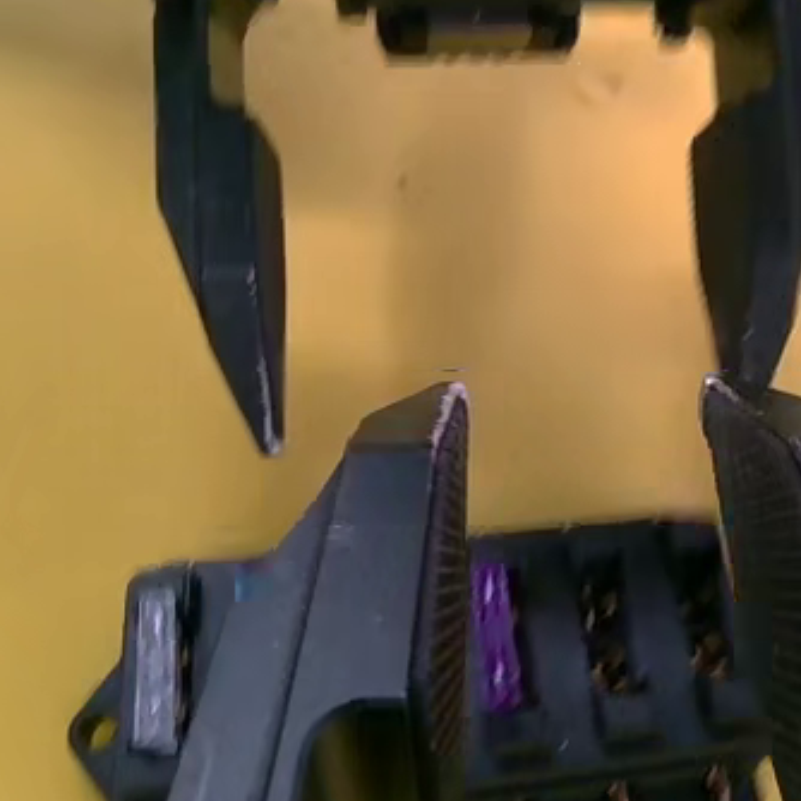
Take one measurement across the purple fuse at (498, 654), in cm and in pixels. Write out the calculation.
Real size ≈ 2.2 cm
Opposite edges: (487, 563), (506, 711)
Size in the image = √((506 − 487)² + (711 − 563)²) = 149 px
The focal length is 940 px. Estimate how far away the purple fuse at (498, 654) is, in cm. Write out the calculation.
Depth = focal length × real size ÷ size in the image = 940 × 2.2 ÷ 149 = 13.9 cm
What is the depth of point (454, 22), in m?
0.170
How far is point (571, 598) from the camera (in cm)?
14.3
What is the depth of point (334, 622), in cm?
6.3
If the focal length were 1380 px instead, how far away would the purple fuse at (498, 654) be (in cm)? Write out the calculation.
Depth = focal length × real size ÷ size in the image = 1380 × 2.2 ÷ 149 = 20.4 cm
